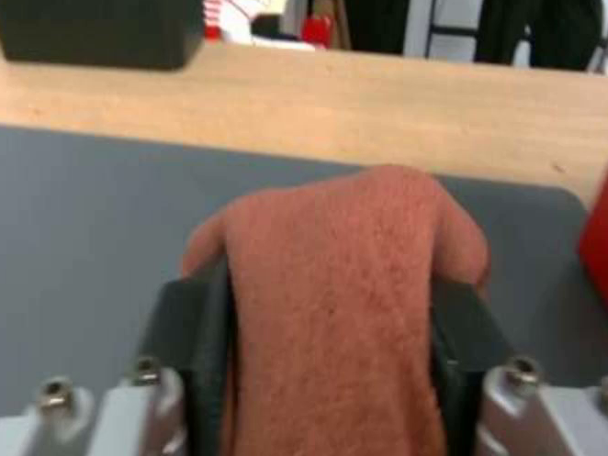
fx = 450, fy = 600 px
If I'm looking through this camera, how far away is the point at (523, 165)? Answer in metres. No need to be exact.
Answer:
0.41 metres
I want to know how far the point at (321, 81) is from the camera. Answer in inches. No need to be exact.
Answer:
21 inches
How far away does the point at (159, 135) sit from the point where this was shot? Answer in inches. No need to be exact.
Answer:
16 inches
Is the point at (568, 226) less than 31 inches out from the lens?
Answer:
yep
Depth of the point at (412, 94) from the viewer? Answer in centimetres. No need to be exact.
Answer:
52 centimetres
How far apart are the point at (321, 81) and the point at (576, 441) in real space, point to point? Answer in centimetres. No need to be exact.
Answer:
49 centimetres
